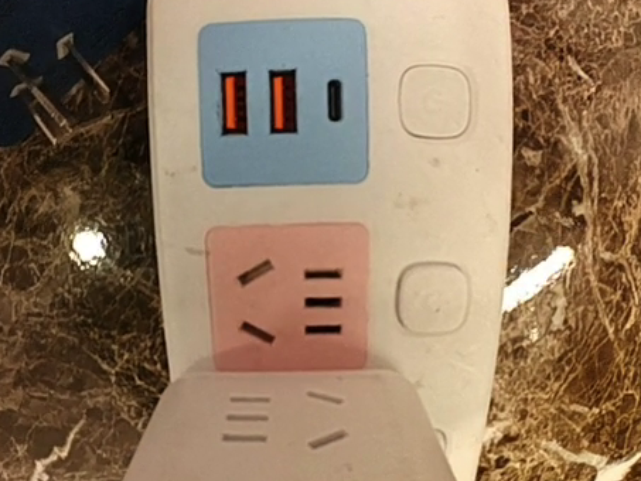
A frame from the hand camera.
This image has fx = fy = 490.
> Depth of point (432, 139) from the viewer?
From where the picture was taken, point (432, 139) is about 97 millimetres away.
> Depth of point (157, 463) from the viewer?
From where the picture was taken, point (157, 463) is about 70 millimetres away.
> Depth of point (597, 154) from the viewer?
From where the picture was taken, point (597, 154) is about 129 millimetres away.
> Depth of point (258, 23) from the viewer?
From where the picture was taken, point (258, 23) is about 90 millimetres away.
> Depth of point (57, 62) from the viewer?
From where the picture was taken, point (57, 62) is about 98 millimetres away.
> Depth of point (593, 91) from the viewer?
From where the picture was taken, point (593, 91) is about 125 millimetres away.
